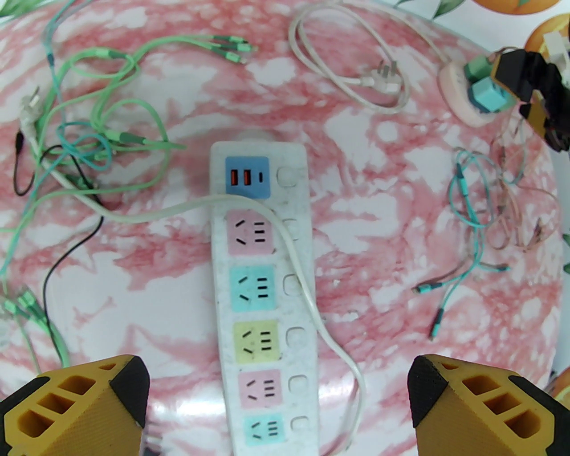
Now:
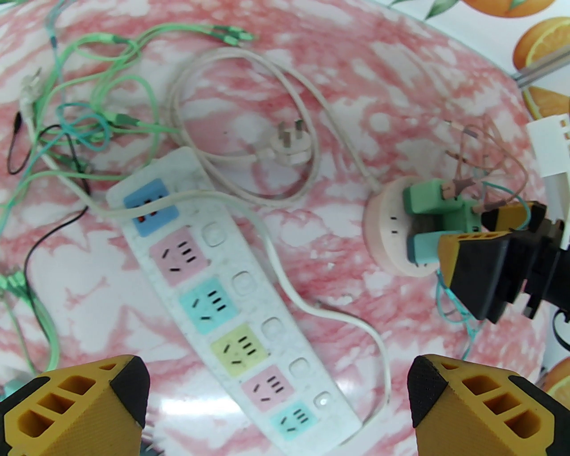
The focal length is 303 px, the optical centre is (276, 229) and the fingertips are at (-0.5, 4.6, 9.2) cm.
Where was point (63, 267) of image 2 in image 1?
[70, 288]
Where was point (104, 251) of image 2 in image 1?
[110, 272]
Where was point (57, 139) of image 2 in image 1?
[61, 158]
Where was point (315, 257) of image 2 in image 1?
[320, 275]
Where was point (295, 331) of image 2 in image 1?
[313, 350]
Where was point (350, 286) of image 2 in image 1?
[356, 302]
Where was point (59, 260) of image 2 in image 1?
[66, 280]
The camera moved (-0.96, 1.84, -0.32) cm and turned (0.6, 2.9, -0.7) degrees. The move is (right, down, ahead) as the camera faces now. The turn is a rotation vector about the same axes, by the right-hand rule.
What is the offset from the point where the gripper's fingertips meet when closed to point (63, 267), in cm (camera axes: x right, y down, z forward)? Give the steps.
Same point in image 1: (70, 288)
Lens distortion: too large to triangulate
Depth by eye ≈ 20.8 cm
Right of the camera ≈ -18.4 cm
Down from the camera ≈ 3.3 cm
From the fingertips = (right, down, depth) − fingertips = (-18.4, 3.3, 20.8) − (-0.5, 4.6, 9.2) = (-17.9, -1.3, 11.6) cm
Between the fingers? no
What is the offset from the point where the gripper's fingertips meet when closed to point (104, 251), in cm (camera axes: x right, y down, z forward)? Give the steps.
Same point in image 1: (110, 272)
Lens distortion: too large to triangulate
Depth by eye ≈ 22.1 cm
Right of the camera ≈ -14.3 cm
Down from the camera ≈ 1.9 cm
From the fingertips = (right, down, depth) − fingertips = (-14.3, 1.9, 22.1) − (-0.5, 4.6, 9.2) = (-13.8, -2.7, 12.9) cm
Between the fingers? no
